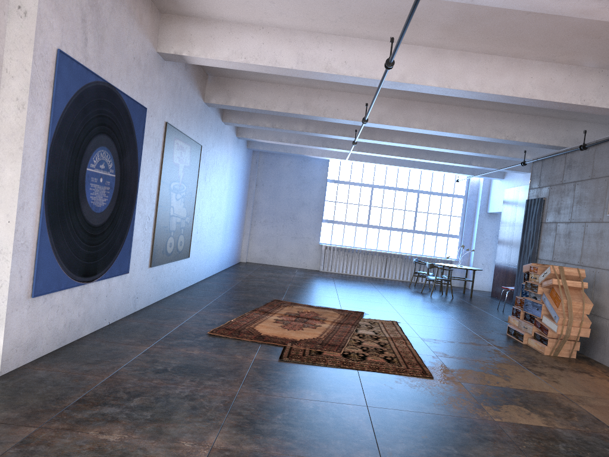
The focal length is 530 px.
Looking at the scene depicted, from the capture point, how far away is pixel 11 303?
421 cm

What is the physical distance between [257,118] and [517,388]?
319 inches

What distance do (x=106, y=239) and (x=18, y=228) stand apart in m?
1.74

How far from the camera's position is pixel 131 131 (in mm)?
6285

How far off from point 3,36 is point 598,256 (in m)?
7.85

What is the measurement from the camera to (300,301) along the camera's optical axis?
32.8 ft

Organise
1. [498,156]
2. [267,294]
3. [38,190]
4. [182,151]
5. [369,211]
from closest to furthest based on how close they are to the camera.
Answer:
1. [38,190]
2. [182,151]
3. [267,294]
4. [498,156]
5. [369,211]

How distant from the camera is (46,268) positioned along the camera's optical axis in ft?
15.3

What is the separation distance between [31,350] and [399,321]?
5.93 meters

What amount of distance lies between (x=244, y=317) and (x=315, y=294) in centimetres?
369

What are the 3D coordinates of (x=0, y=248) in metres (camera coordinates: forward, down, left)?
(4.13, 0.07, 2.56)

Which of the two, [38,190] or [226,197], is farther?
[226,197]

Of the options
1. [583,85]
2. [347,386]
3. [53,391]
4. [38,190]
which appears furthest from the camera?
[583,85]

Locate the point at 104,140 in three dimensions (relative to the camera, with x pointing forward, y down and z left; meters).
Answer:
(5.55, -1.05, 2.35)

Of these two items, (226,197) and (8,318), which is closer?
(8,318)

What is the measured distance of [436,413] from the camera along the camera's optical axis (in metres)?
4.51

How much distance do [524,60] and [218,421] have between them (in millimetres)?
5896

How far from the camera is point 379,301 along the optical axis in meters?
11.2

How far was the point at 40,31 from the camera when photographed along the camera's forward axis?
13.6 feet

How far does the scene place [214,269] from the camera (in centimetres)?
1265

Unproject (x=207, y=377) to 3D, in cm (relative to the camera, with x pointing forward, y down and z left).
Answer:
(475, 124, 107)

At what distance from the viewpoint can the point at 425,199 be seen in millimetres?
17304

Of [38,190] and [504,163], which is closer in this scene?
[38,190]
